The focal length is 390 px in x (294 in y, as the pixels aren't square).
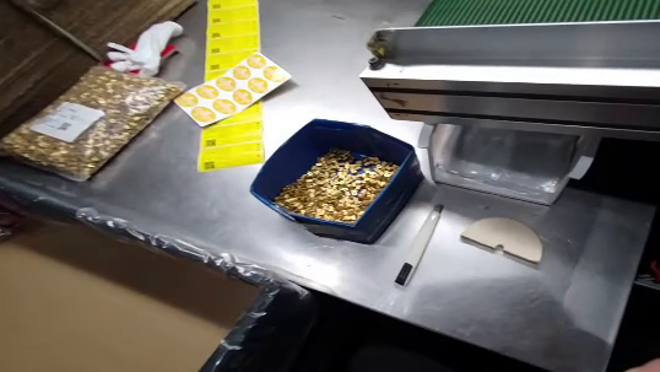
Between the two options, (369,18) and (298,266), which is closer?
(298,266)

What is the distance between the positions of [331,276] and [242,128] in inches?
12.81

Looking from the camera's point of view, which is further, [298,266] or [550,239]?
[298,266]

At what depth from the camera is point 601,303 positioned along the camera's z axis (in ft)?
1.192

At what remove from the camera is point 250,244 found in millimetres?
555

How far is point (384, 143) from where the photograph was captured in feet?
1.605

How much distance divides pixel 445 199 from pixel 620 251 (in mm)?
233

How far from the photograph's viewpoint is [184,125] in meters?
0.690

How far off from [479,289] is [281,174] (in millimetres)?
305

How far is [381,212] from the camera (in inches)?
17.75

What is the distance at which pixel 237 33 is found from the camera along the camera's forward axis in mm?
776

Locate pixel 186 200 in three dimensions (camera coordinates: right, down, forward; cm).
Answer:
(-18.1, 2.8, 60.2)

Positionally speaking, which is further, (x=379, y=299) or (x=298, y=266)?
(x=298, y=266)

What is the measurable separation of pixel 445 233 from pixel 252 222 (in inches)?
10.18

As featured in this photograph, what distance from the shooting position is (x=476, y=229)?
0.444m

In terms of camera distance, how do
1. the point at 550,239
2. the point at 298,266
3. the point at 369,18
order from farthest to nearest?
1. the point at 369,18
2. the point at 298,266
3. the point at 550,239

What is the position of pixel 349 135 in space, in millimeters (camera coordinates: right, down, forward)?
(28, -86, 520)

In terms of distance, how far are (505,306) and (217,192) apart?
1.390ft

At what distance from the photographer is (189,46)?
0.826m

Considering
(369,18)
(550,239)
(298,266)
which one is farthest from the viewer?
(369,18)

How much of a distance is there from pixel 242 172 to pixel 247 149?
0.168 ft

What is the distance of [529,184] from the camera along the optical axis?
1.474ft

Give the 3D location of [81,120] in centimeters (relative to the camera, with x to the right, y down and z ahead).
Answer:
(-33.0, -11.8, 68.1)
